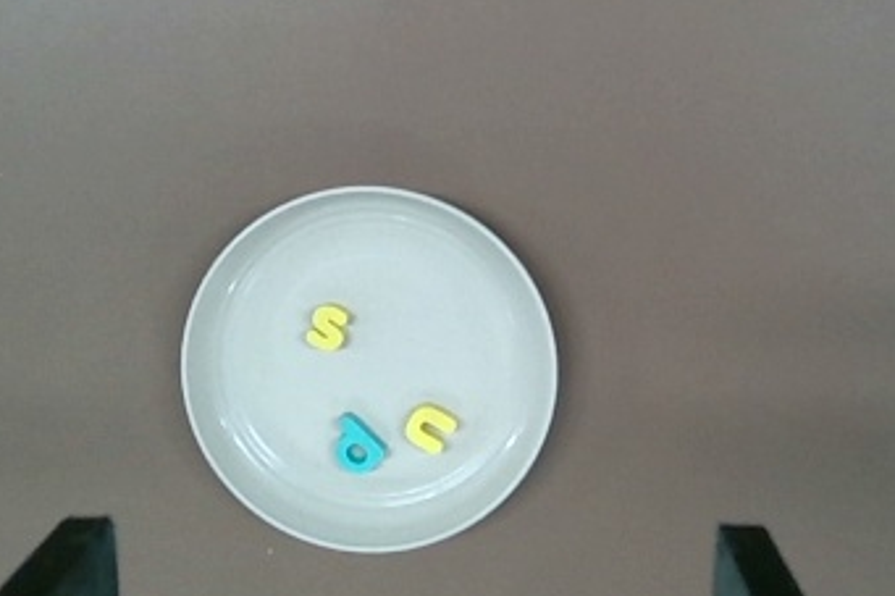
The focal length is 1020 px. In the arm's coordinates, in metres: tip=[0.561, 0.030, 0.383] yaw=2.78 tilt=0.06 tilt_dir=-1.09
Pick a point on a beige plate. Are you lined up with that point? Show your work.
Beige plate: at (434, 253)
Going straight down, the gripper lands at: (494, 239)
Error right in the picture ≈ -0.033 m
Error up in the picture ≈ -0.009 m
Picture right, in the arm's axes = (cos(yaw), sin(yaw)) = (cos(2.78), sin(2.78)) = (-0.935, 0.354)
Picture up, in the arm's axes = (-sin(yaw), cos(yaw)) = (-0.354, -0.935)
Move = error right × picture right + error up × picture up = -0.033 × (-0.935, 0.354) + (-0.009) × (-0.354, -0.935) = (0.034, -0.003) m
New position = tip + move = (0.561, 0.030) + (0.034, -0.003) = (0.595, 0.027) m
Distance to move = √(0.034² + (-0.003)²) = 0.034 m
Lined up (within 0.02 m)? 0.034 ≥ 0.02, so no
